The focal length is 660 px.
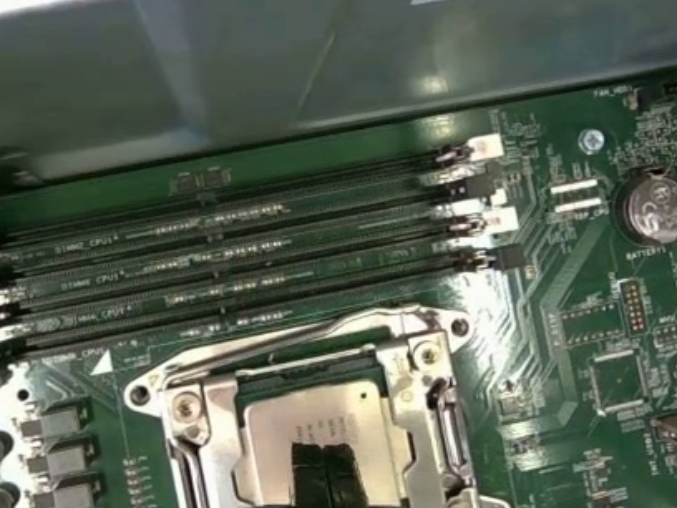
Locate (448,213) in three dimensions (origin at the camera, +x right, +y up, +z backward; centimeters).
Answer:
(3.2, 1.2, -19.5)

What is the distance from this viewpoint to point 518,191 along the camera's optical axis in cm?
20.2

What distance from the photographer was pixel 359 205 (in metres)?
0.192

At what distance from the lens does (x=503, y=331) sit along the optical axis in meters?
0.201

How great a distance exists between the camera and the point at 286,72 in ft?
0.395

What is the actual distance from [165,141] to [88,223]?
0.108 feet

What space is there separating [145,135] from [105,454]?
0.297 feet

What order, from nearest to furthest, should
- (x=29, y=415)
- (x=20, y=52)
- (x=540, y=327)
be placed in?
(x=20, y=52), (x=29, y=415), (x=540, y=327)

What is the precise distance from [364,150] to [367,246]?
28 millimetres

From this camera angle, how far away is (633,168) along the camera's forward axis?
207 mm

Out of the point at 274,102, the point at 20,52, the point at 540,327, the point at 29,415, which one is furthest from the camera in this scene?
the point at 540,327

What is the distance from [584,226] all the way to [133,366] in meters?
0.140

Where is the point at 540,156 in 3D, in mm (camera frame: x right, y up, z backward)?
(61, 30, -203)

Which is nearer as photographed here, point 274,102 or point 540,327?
point 274,102

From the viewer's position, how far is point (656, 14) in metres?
0.133

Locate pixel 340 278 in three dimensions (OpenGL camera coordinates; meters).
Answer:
(0.000, -0.007, -0.191)

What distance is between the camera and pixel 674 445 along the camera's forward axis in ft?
0.688

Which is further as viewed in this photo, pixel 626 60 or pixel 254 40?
pixel 626 60

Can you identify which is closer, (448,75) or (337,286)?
(448,75)

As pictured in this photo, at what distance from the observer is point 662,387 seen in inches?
8.25

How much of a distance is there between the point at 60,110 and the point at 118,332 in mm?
78

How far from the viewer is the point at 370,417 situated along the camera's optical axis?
18.8 centimetres
